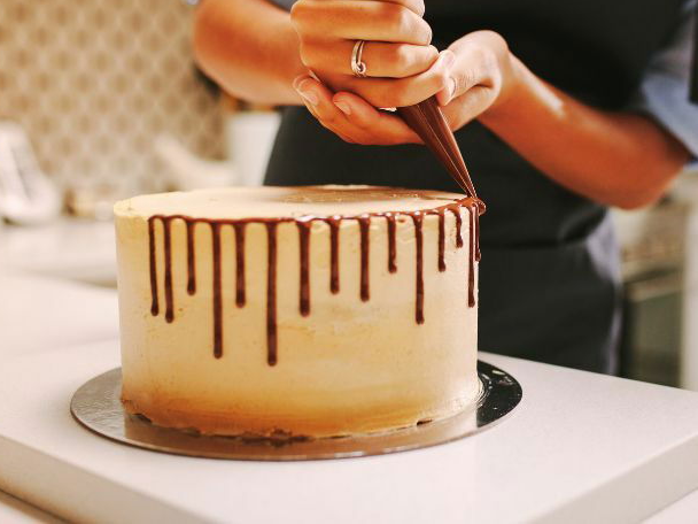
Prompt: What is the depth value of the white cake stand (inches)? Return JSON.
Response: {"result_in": 29}

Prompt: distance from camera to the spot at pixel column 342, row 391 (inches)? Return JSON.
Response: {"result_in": 29}

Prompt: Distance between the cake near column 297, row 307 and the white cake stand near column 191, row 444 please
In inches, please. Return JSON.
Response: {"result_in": 4}

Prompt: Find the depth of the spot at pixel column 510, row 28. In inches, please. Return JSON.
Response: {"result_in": 42}

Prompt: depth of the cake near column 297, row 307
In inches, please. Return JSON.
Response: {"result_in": 29}

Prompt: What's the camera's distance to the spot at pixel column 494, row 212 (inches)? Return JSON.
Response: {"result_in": 42}

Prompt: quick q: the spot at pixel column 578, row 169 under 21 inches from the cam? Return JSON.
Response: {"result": false}

